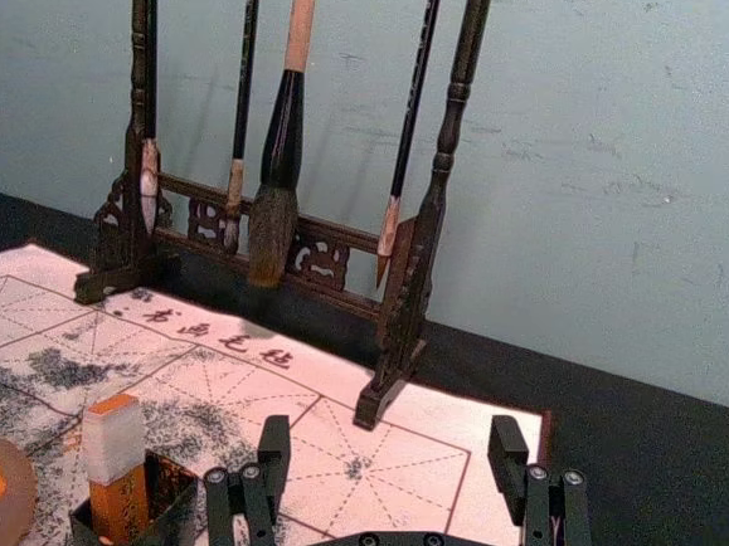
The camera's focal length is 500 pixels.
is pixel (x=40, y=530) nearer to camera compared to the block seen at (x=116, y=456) No.
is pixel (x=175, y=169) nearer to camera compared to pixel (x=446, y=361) No.
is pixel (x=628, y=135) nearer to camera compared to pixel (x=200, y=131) Yes.
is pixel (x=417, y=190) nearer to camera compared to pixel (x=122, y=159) Yes.
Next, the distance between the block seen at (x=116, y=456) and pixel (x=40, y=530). 7.6 cm.
